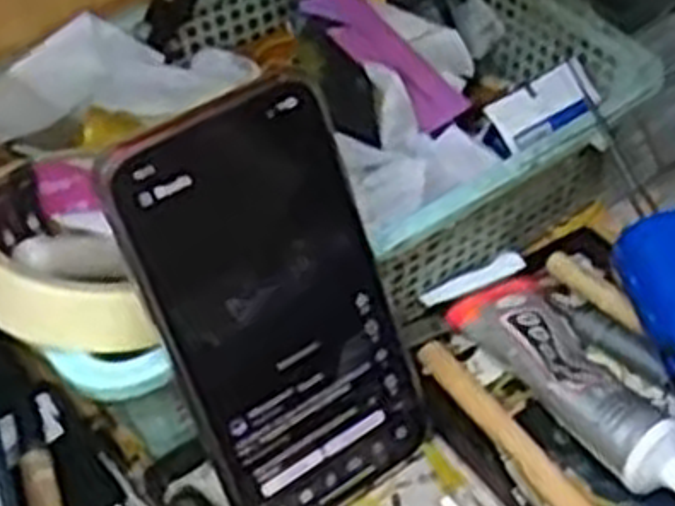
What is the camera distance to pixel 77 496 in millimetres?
448

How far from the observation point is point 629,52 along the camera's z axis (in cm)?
50.8

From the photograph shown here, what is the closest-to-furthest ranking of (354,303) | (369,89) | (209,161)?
(209,161) → (354,303) → (369,89)

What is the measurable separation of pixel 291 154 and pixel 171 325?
0.06 meters

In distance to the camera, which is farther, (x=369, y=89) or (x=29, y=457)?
(x=369, y=89)

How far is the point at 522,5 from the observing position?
55.0 cm

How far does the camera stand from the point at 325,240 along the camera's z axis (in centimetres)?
40.9

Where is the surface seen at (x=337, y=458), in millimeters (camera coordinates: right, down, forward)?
(1, 71, 437)

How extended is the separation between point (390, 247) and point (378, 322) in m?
0.03

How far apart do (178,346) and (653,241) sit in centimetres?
17.0

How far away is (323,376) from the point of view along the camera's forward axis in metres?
0.43

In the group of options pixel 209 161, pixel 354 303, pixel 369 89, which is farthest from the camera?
pixel 369 89

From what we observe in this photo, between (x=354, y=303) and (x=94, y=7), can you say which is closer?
(x=354, y=303)

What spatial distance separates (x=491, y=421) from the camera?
0.45 meters

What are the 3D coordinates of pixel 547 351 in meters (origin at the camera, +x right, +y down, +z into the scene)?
(0.078, 0.037, 0.456)

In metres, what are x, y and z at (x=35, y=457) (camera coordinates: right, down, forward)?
(-0.101, 0.069, 0.445)

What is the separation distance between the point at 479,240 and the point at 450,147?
0.142 feet

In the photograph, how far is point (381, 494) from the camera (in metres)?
0.45

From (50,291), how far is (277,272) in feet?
0.23

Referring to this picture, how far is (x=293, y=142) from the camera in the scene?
15.61 inches

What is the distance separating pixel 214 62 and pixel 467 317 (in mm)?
174

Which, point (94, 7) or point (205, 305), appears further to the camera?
point (94, 7)

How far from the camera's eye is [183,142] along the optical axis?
1.253 feet
